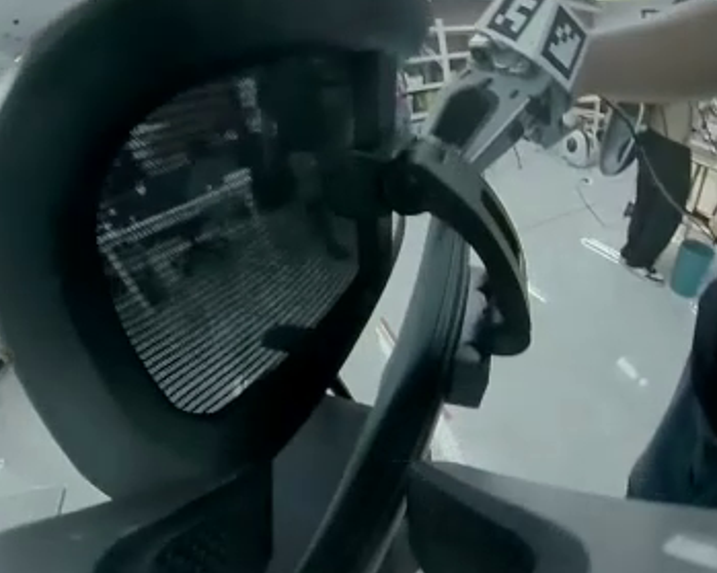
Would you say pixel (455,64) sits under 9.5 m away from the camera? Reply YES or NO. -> YES
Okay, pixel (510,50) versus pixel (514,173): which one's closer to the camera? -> pixel (510,50)
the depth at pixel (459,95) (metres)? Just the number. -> 0.30
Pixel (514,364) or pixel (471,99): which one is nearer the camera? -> pixel (471,99)
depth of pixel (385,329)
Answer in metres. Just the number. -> 1.71
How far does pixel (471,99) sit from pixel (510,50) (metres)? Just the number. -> 0.07
